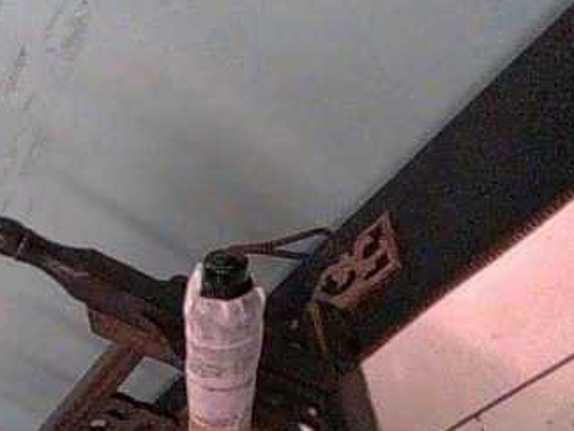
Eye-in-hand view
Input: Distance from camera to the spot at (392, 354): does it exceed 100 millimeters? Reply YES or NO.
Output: YES
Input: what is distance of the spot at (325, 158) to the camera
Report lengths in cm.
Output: Approx. 35.5 centimeters
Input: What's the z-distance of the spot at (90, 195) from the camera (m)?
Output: Approx. 0.353 meters
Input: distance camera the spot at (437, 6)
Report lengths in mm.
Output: Approx. 311 millimeters
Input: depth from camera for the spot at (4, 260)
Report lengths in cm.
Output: Approx. 37.5 centimeters
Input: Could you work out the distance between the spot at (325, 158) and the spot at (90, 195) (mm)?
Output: Approx. 121 millimeters
